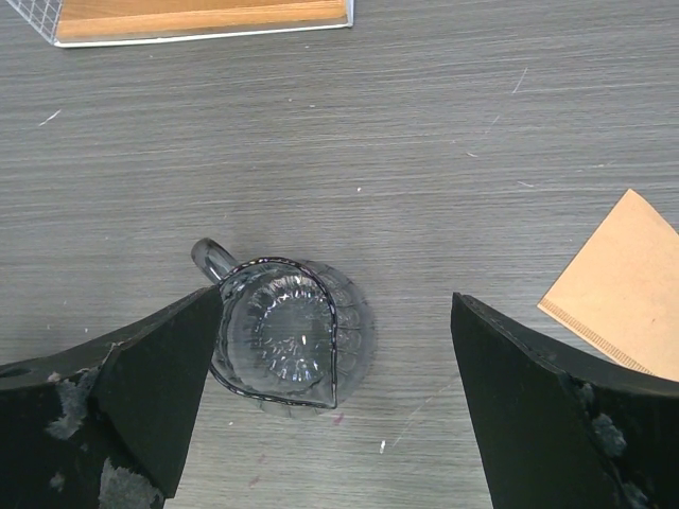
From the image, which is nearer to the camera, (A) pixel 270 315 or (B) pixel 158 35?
(A) pixel 270 315

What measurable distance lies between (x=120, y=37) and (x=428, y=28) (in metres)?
0.295

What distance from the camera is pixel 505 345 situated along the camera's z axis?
0.331 feet

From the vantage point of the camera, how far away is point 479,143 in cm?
33.8

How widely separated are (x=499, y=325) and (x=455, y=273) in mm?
206

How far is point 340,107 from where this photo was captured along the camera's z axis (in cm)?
36.1

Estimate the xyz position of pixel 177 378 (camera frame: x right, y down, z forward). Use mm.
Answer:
(-45, 34, 113)

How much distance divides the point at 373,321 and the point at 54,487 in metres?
0.246

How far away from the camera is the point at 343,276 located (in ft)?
0.996

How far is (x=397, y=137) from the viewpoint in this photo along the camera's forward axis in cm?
34.7

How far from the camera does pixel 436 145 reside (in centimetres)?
34.1

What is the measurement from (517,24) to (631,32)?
93mm

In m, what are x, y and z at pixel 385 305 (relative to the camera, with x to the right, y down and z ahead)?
(0.033, 0.039, 0.311)

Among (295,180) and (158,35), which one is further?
(158,35)

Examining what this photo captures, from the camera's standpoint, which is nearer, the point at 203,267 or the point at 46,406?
the point at 46,406

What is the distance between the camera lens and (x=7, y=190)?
1.238 feet

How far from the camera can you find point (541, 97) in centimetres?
34.2
